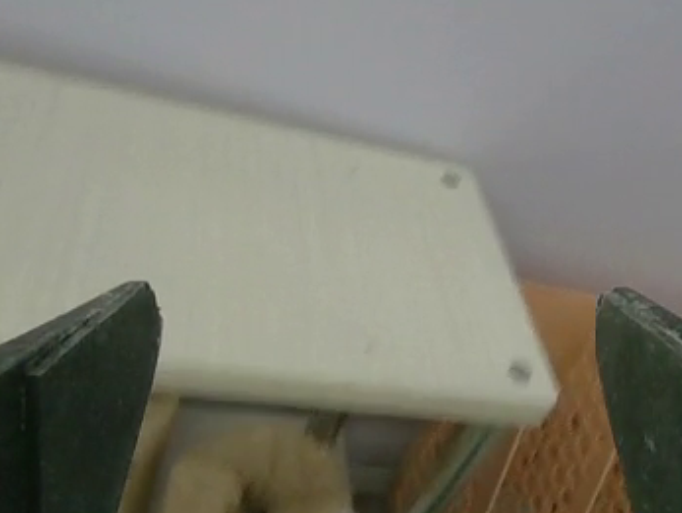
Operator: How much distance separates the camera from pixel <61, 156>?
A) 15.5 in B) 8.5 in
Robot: A
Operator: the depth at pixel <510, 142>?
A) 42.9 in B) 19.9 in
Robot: B
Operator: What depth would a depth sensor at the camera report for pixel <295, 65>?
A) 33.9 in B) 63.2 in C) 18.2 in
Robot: C
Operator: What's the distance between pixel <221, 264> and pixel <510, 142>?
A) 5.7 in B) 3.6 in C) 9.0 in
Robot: C
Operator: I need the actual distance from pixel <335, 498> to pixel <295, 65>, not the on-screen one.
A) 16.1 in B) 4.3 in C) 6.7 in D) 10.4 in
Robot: D
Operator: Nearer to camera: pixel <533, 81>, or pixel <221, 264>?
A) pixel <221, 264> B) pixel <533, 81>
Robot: A
